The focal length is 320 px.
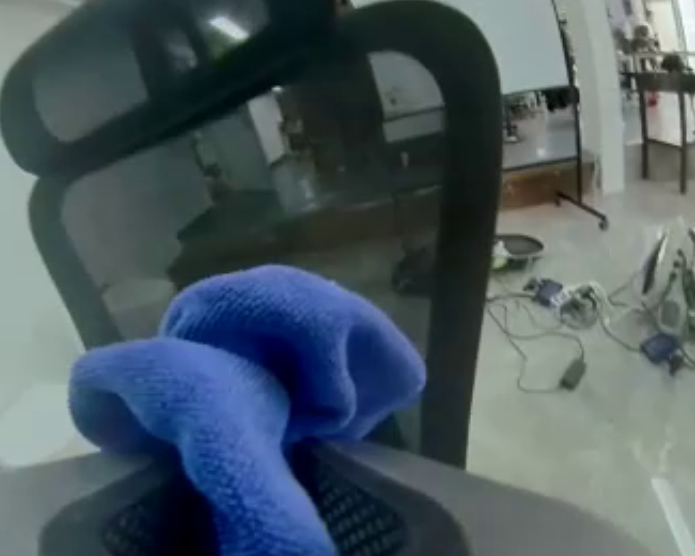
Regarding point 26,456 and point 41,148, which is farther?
point 26,456

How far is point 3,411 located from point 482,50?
1550 millimetres

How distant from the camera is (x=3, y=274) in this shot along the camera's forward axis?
41.52 inches

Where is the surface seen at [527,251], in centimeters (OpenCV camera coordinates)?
(95.6, -13.4, 169.3)

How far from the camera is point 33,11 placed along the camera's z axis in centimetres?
116.8

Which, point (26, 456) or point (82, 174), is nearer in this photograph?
point (82, 174)

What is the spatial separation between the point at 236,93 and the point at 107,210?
187mm

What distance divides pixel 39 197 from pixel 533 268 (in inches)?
76.12

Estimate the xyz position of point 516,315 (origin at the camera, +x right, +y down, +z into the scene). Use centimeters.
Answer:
(74.3, 16.2, 140.9)

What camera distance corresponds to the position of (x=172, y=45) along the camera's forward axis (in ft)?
0.657

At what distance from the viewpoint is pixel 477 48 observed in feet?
0.657

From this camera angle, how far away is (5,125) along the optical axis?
0.202 metres

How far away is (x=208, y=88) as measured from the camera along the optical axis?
0.217 m

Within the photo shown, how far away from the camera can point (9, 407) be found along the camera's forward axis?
2.428 ft

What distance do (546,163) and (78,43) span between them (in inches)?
97.14

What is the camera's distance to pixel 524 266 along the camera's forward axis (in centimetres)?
169.6
